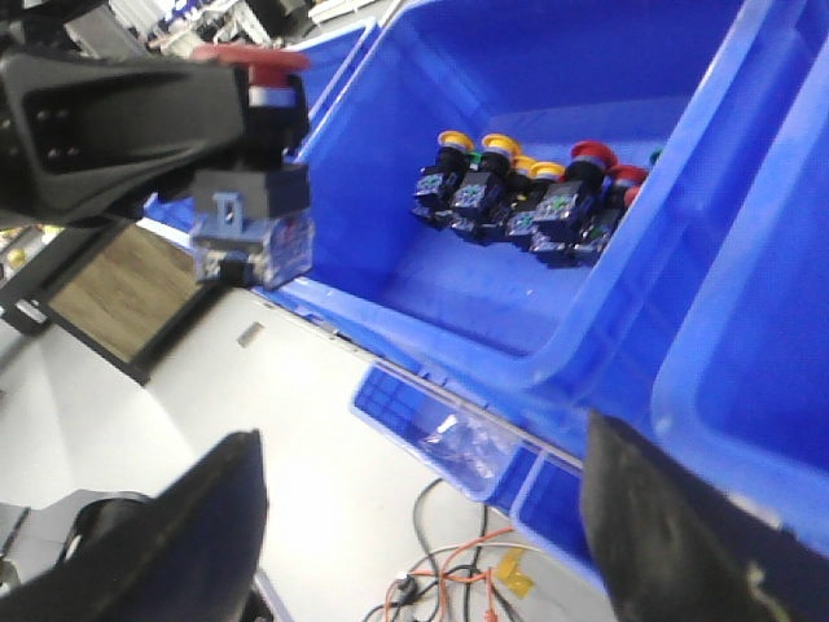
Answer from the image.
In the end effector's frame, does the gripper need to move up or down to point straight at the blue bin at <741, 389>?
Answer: down
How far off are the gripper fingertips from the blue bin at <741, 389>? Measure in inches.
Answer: ~7 inches
